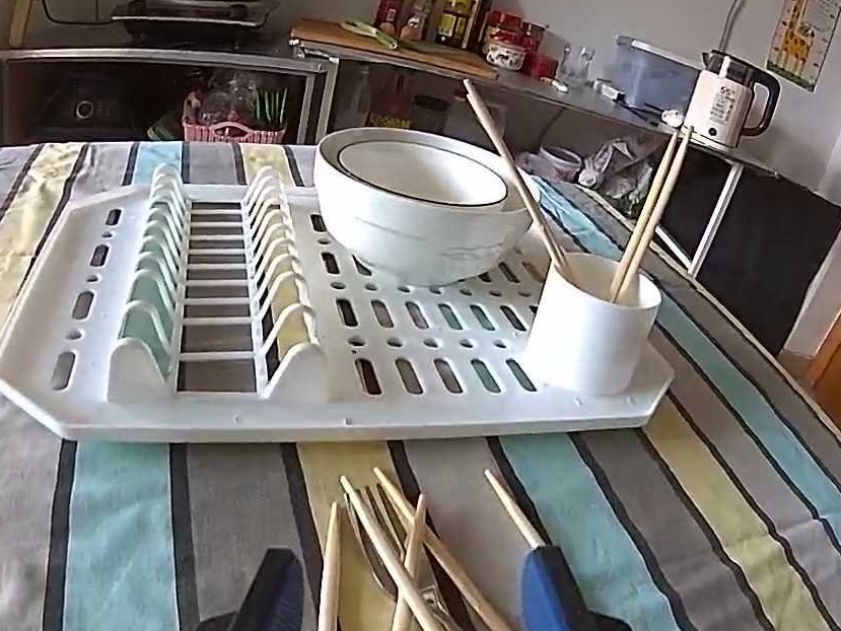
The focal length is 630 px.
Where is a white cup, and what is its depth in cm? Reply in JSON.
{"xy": [583, 343], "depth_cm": 33.5}
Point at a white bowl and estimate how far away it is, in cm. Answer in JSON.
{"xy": [431, 242], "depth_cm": 36.4}
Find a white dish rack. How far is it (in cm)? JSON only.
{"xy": [190, 334], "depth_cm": 32.8}
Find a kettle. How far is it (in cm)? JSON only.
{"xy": [724, 91], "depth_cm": 120.1}
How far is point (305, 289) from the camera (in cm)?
35.6
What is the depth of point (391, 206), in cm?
34.9
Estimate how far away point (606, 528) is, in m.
0.288
